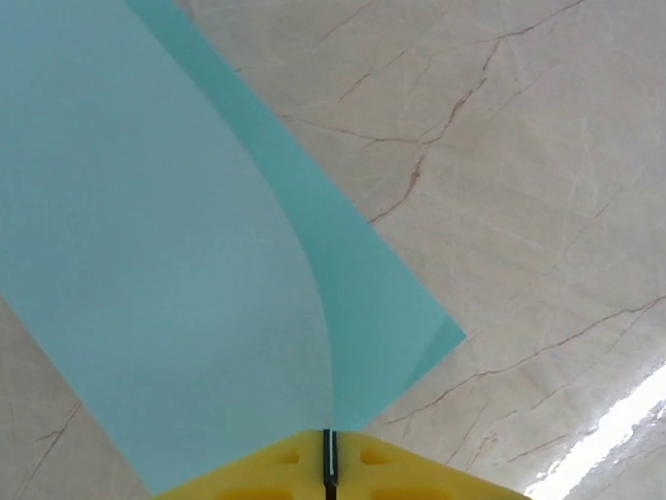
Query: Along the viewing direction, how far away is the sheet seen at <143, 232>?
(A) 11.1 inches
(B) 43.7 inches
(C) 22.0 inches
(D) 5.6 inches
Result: D
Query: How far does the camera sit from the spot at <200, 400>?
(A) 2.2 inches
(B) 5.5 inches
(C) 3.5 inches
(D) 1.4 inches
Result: B
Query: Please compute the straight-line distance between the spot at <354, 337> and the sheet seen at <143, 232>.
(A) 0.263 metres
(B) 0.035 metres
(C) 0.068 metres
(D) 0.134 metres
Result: C
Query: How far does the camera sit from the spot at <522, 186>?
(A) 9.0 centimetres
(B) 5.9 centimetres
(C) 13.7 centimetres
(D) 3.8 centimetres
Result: C
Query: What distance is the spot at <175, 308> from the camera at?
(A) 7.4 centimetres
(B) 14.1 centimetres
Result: B
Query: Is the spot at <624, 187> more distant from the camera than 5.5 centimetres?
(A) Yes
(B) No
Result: A
